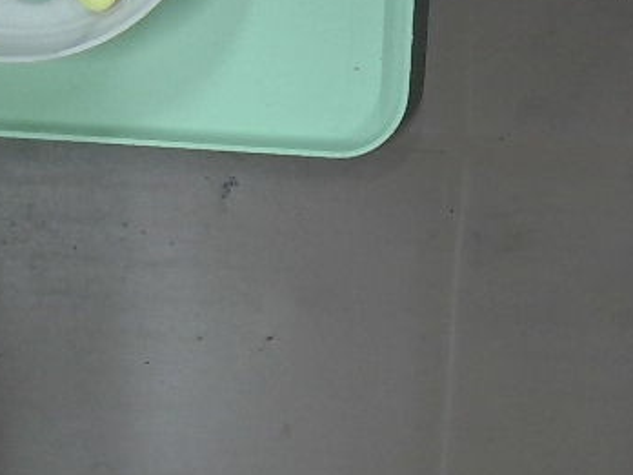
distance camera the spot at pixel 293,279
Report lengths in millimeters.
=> 452 millimeters
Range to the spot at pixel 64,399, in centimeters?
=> 47.3 centimeters
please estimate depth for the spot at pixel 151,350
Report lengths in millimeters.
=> 465 millimeters
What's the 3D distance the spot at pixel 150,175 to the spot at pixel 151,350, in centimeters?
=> 9.3 centimeters
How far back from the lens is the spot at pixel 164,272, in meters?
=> 0.460 meters
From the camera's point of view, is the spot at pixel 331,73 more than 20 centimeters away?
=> Yes
